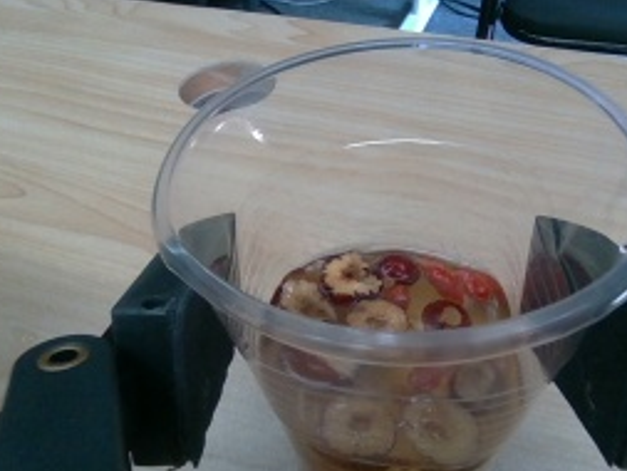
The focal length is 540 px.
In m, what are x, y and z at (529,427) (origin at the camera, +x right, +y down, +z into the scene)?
(0.058, 0.052, 0.143)

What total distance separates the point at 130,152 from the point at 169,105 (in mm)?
39

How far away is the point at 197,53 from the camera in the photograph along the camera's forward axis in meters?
0.305

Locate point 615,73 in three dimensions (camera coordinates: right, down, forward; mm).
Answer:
(151, -81, 262)

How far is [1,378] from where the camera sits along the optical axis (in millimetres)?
164

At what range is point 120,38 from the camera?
325 millimetres

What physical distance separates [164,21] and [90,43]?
0.047 m

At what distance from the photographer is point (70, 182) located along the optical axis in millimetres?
229

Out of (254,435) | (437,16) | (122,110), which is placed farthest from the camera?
(437,16)

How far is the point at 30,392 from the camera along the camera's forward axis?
0.206 feet

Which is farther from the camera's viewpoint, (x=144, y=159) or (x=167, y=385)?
(x=144, y=159)

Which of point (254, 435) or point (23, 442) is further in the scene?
point (254, 435)

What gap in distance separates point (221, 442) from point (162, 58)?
0.228 metres

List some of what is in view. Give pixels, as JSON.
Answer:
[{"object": "clear cup", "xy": [407, 259]}]

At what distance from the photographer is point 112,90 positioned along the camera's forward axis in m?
0.281

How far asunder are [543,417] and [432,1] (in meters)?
1.755

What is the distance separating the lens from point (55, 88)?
0.942ft

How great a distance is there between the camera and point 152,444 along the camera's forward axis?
0.255 ft
